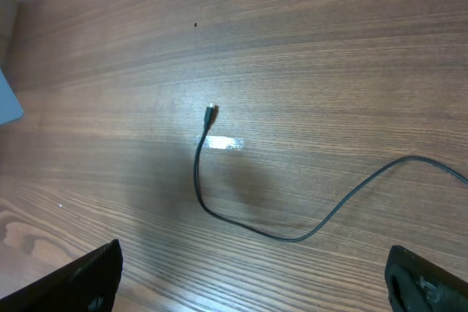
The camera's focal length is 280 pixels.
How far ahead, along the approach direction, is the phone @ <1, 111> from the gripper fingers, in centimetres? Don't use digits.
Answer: Twenty centimetres
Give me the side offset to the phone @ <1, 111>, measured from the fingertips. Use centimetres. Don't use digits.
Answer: Twenty-six centimetres to the left
